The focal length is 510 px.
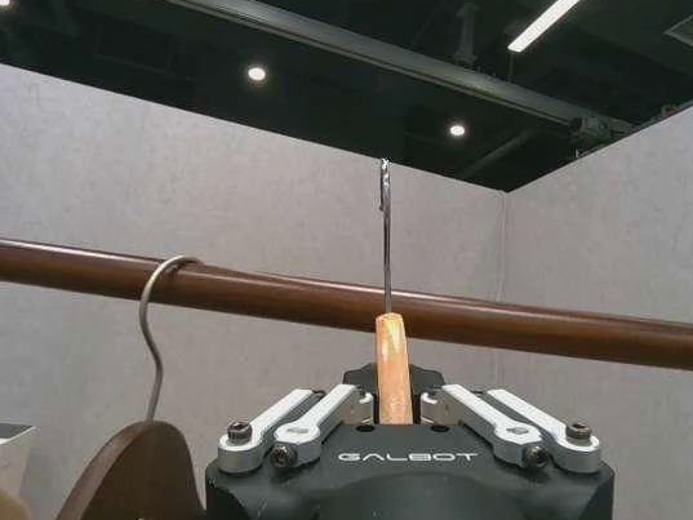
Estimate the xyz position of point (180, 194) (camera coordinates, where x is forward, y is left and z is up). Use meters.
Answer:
(1.882, 0.609, 0.242)

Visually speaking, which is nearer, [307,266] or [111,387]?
[111,387]

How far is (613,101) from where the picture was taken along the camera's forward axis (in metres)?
4.382

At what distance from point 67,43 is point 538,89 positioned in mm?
4508

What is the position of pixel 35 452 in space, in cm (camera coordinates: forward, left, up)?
(162.5, 98.4, -61.1)

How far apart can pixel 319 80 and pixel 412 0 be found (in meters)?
1.536

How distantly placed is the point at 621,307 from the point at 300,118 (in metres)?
4.237

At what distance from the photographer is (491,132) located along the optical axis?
527.8 cm

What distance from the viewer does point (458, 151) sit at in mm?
5890

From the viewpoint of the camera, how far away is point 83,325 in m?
1.729

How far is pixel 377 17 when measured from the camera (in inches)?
167.95

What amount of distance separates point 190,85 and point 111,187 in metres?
3.956

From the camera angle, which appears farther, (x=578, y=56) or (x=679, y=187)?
(x=578, y=56)

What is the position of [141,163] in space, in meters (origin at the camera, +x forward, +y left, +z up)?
(1.862, 0.742, 0.352)

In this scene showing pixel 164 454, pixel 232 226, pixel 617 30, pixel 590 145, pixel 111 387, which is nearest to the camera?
pixel 164 454

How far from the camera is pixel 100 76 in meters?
5.134

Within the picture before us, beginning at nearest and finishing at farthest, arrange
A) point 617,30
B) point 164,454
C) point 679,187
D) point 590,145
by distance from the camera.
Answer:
point 164,454, point 679,187, point 617,30, point 590,145

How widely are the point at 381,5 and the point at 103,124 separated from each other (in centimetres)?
301.8

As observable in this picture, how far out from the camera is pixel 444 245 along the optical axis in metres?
2.140

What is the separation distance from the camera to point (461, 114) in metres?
5.035

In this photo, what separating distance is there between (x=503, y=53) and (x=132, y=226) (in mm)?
3687

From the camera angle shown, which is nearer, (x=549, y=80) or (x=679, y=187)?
(x=679, y=187)

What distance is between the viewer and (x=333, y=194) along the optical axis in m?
2.044
